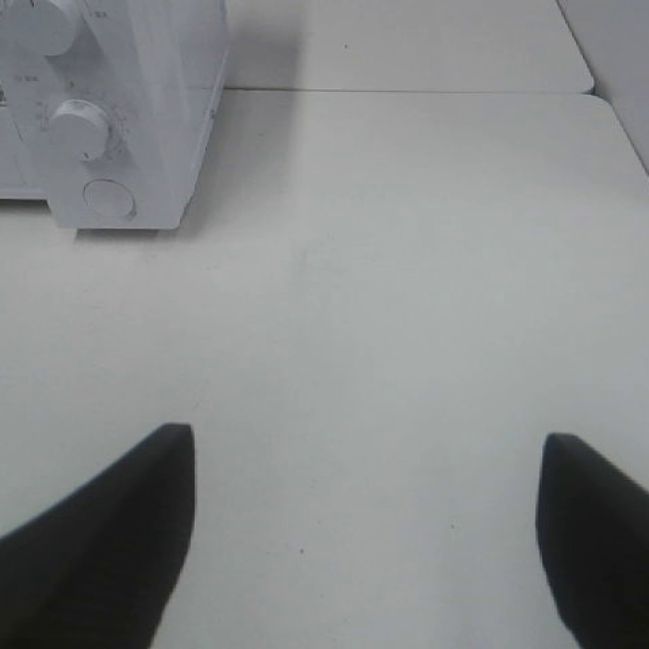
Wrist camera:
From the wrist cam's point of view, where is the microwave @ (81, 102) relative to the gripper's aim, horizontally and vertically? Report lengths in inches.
left: 7.1 and up: 1.3

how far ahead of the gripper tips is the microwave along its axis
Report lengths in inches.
13.9

